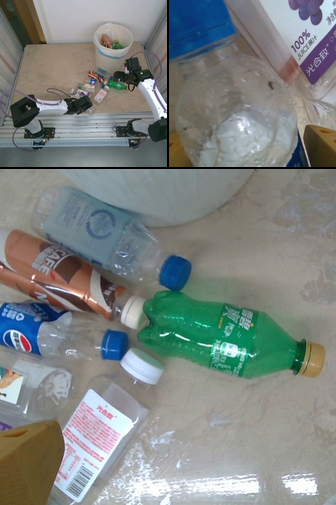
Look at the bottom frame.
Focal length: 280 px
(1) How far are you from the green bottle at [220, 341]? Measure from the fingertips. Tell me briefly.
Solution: The distance from the fingertips to the green bottle at [220, 341] is 0.133 metres.
